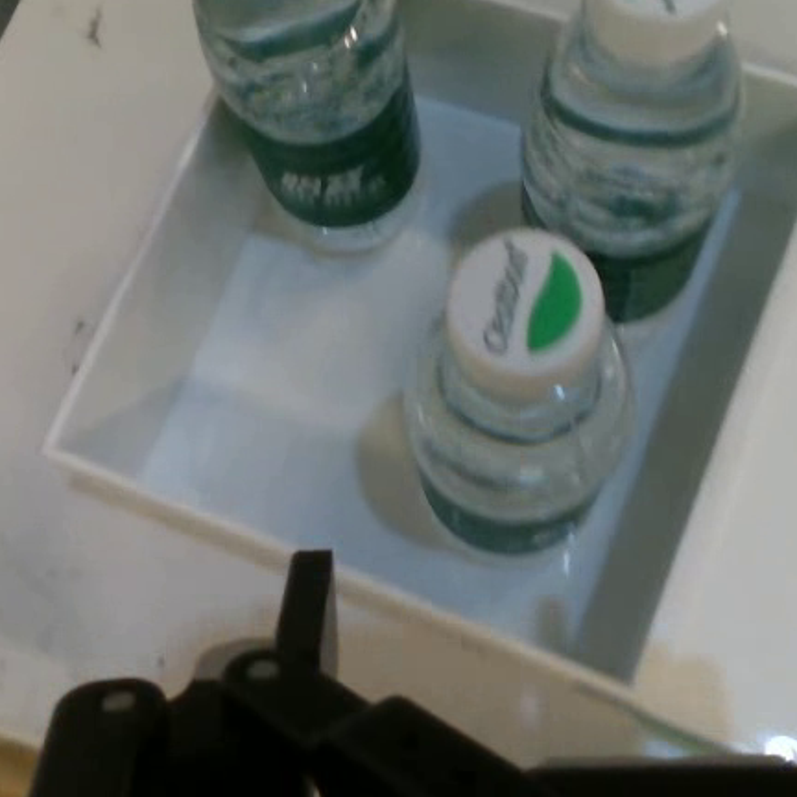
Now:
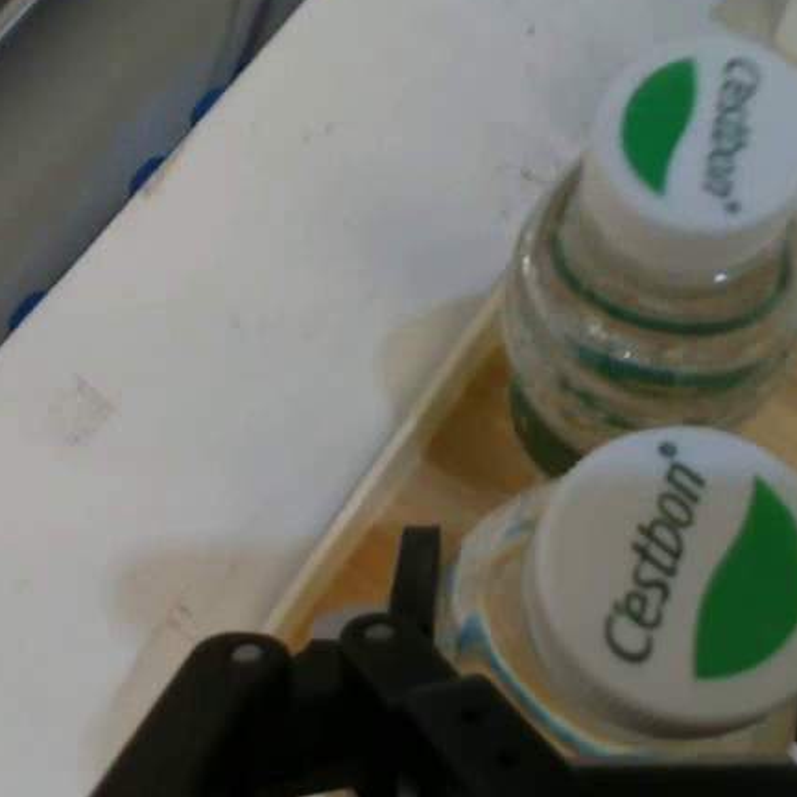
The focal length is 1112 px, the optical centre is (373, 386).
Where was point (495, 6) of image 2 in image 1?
out of view
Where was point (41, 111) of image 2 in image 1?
out of view
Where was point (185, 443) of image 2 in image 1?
out of view
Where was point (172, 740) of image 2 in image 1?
on the gripper
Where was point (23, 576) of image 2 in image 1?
out of view
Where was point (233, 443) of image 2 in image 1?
out of view
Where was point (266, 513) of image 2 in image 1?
out of view
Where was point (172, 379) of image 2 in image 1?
out of view
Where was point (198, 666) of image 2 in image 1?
on the gripper
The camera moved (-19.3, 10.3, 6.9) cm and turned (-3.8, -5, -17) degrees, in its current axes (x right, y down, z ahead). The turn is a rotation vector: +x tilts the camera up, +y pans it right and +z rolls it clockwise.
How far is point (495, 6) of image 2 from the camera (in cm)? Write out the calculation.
In image 1: out of view, so can't triangulate
Depth by eye ~ 38.8 cm
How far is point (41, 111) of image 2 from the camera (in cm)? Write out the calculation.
In image 1: out of view, so can't triangulate
Depth by eye ~ 65.5 cm
